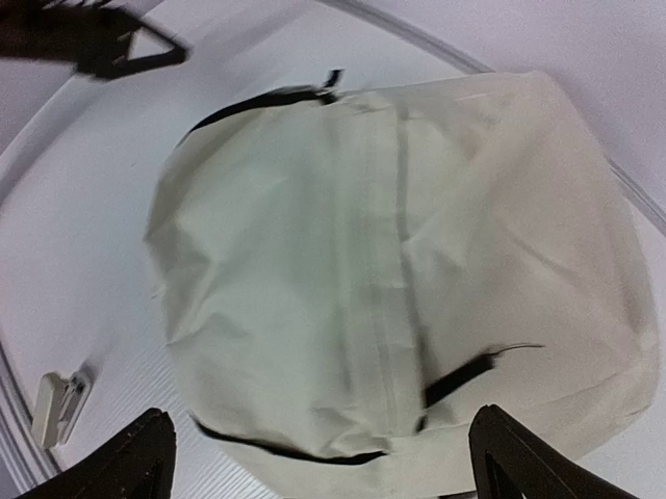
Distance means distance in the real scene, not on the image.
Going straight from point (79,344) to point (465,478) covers 0.411 m.
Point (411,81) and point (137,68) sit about 0.304 m from each other.
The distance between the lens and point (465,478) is 0.207 m.
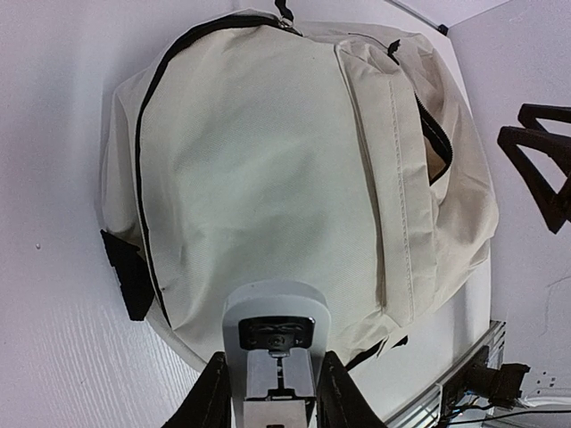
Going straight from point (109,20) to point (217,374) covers 0.306 m.
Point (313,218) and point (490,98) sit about 0.646 m from each other.
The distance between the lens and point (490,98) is 0.555 m.
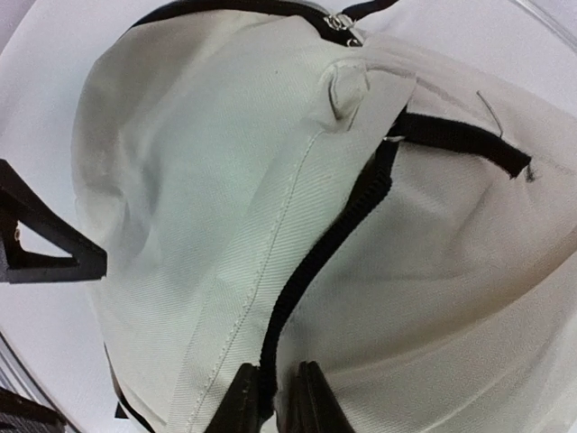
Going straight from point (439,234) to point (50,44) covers 0.515 m.
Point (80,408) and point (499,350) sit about 0.431 m from each other.
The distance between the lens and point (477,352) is 0.168 m.
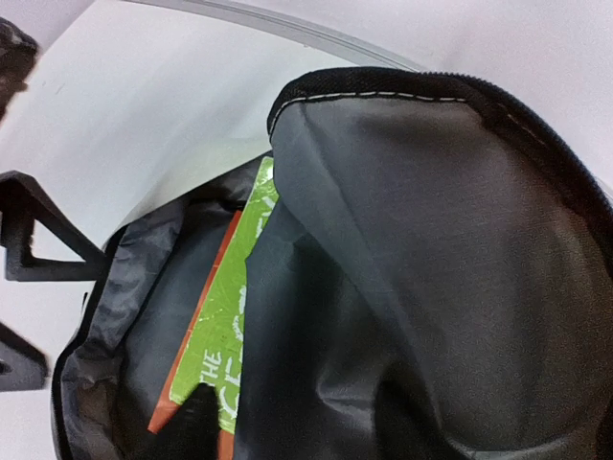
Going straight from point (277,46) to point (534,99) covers 0.284 m.
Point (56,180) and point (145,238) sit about 0.205 m from each other.
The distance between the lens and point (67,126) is 0.348 m.
